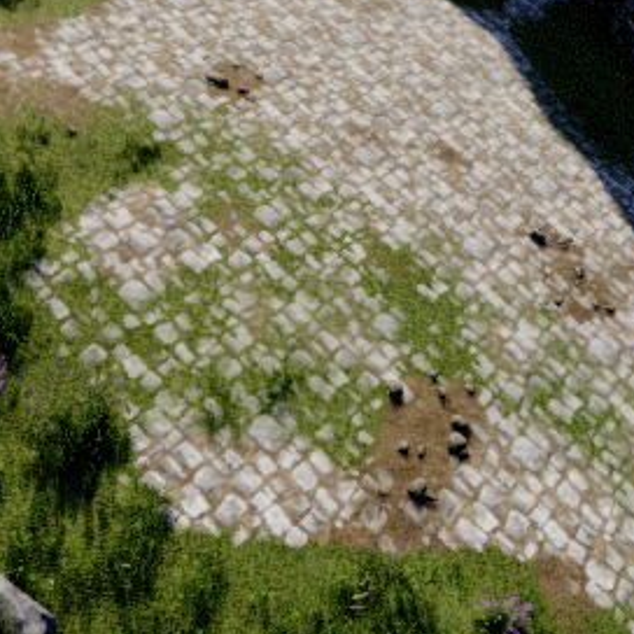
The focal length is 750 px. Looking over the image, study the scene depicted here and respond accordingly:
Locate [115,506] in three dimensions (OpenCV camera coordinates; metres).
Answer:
(-2.38, 2.15, 9.41)

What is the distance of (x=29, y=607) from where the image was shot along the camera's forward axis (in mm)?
7897

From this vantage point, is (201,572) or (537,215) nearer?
(201,572)

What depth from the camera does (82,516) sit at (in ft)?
30.4

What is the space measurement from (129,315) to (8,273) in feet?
5.84

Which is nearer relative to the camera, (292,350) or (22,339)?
(22,339)

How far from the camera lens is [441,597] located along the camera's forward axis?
978 cm

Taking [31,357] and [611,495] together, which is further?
[611,495]

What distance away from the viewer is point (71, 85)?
42.9ft

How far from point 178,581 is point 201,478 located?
121 centimetres

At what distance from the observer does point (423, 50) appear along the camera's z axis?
1704cm

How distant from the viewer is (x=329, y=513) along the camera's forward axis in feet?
33.0

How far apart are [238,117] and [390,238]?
3.75 metres

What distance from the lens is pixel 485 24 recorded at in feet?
62.7

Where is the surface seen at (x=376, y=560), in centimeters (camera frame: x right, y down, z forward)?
(75, 291, 988)

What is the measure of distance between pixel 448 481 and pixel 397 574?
155cm

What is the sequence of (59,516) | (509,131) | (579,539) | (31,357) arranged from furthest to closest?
(509,131), (579,539), (31,357), (59,516)

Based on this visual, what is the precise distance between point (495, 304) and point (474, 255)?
1066 mm

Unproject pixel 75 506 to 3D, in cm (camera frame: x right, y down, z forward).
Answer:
(-281, 213, 932)

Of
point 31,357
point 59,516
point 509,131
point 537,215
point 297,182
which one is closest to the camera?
point 59,516

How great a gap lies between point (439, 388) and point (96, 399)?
4956 millimetres

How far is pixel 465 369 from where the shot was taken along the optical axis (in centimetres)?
1198

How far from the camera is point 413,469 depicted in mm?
10747
